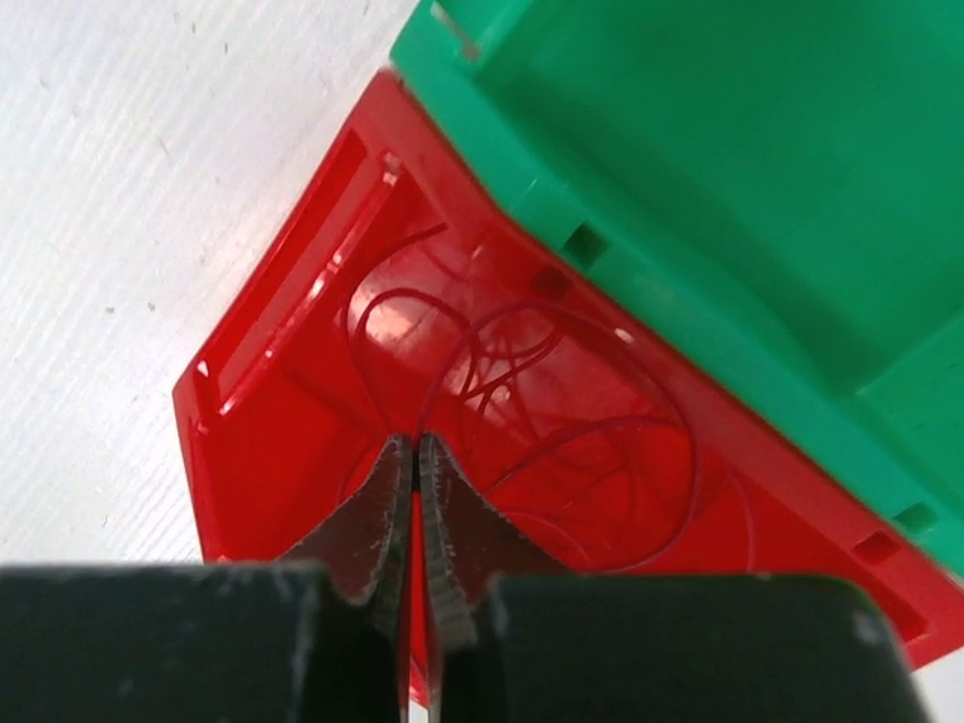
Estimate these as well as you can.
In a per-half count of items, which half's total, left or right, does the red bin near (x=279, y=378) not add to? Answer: right
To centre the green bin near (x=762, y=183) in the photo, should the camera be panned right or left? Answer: right
